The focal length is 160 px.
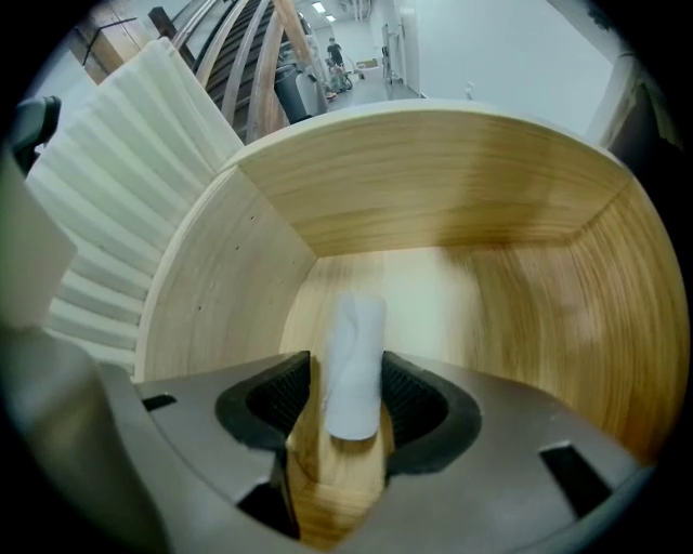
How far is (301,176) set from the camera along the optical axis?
0.069 meters

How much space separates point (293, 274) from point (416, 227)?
10.0cm

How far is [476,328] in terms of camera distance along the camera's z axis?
3.71 inches

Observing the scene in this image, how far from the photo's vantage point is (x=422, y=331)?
0.104 m

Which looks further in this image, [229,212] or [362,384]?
[362,384]

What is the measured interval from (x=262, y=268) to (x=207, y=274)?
0.119 feet

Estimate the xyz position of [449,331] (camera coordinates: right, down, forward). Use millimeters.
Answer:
(72, 39, 99)

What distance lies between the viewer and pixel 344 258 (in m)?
0.143

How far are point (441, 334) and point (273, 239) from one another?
0.130 metres

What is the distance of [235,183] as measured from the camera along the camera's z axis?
0.207ft

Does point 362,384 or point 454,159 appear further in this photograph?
point 362,384

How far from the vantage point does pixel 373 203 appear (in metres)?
0.086

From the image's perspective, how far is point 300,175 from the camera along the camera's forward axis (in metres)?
0.069

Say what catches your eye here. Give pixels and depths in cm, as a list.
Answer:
- open wooden drawer [433, 185]: 6.9 cm

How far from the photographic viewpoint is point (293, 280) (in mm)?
134

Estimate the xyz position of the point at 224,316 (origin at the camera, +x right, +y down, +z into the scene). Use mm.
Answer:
(-69, 23, 78)

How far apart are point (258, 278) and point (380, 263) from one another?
0.092 metres
